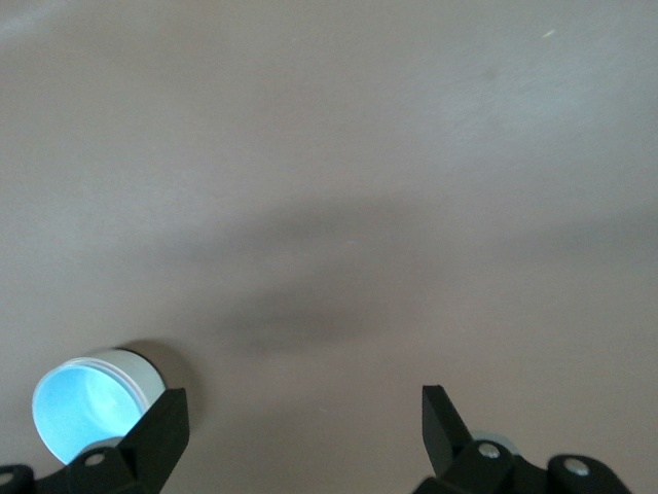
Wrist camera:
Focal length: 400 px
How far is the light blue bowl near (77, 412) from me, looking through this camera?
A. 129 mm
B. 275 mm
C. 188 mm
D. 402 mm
D

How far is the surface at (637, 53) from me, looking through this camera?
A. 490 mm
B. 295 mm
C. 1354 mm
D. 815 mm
B

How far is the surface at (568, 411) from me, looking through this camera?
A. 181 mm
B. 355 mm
B

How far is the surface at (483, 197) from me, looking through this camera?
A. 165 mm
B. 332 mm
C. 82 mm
B

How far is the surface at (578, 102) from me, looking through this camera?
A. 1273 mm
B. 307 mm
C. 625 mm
B

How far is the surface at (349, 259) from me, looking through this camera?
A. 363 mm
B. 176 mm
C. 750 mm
A

